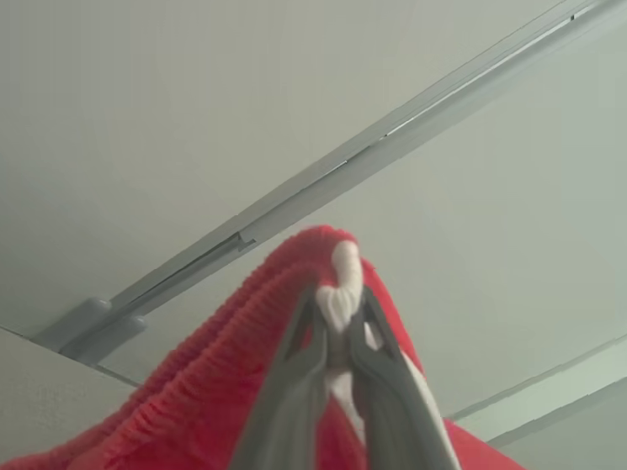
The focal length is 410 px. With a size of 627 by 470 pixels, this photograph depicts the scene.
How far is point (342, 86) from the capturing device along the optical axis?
0.570 meters

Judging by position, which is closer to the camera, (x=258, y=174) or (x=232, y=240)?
(x=258, y=174)

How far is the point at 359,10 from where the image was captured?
512mm

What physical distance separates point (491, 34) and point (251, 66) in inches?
12.67

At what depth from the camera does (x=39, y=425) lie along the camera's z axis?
36.1cm

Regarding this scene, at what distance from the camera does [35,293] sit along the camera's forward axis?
66.7cm

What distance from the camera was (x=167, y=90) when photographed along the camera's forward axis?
52.4cm

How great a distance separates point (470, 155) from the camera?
66.1cm

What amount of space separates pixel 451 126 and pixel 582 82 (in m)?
0.211

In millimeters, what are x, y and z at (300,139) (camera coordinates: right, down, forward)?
(-17, -135, 605)

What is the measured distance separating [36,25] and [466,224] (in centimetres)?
66.5

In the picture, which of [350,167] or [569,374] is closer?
[350,167]

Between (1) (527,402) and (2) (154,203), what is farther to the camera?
(1) (527,402)

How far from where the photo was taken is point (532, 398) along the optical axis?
3.279 ft

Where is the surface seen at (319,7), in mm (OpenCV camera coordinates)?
(8, -264, 502)

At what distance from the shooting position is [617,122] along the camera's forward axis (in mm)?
668

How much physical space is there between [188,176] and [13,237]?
0.255 meters
